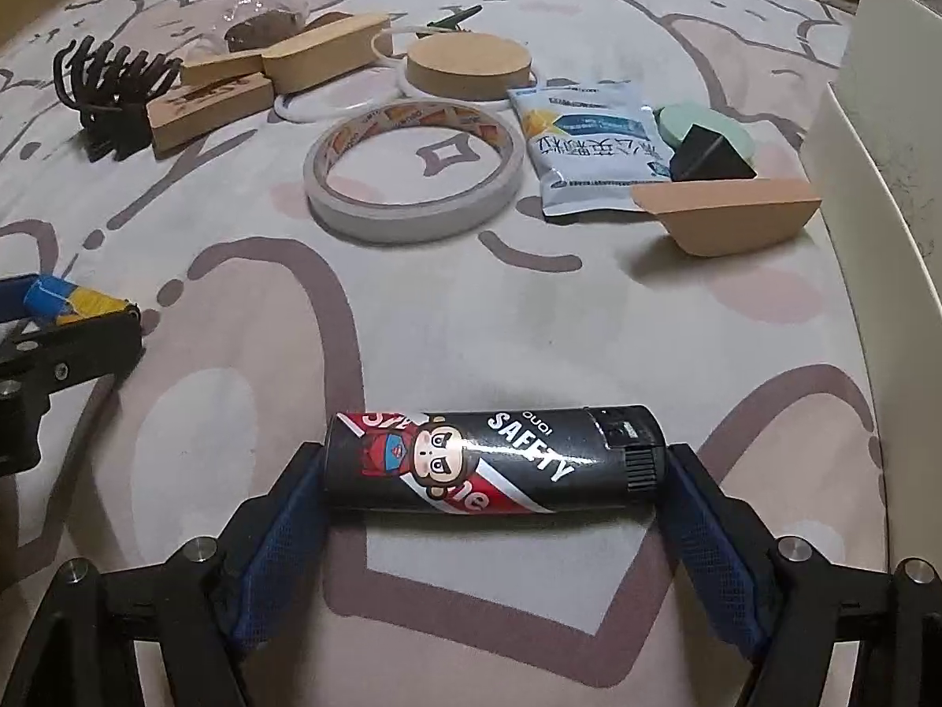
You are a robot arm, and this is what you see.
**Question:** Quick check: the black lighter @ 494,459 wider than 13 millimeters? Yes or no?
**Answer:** Yes

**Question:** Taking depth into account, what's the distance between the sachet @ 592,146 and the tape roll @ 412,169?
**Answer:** ~0.075 meters

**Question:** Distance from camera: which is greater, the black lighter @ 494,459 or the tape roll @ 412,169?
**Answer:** The tape roll

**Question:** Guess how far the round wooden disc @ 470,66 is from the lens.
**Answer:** ~0.216 meters

